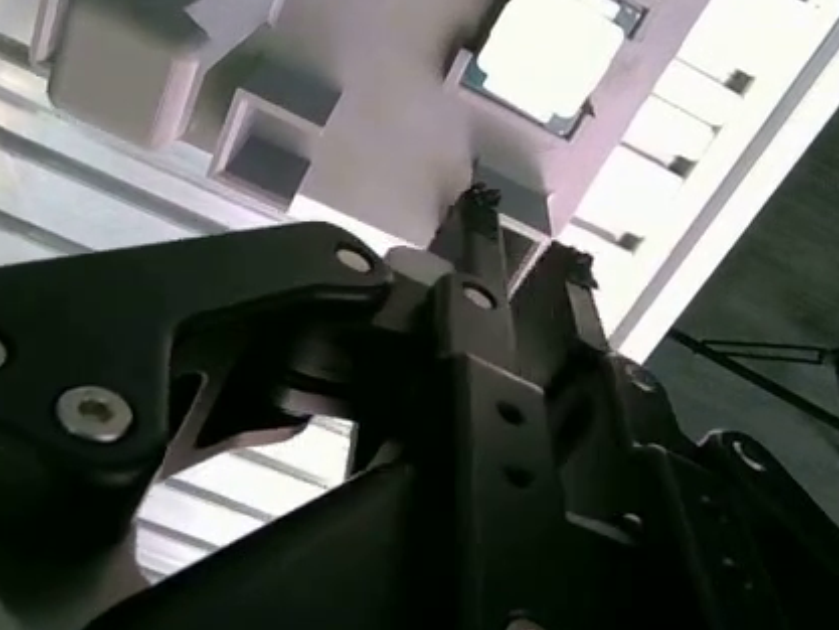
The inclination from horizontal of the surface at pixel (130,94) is 1°.
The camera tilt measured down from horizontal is 57°.
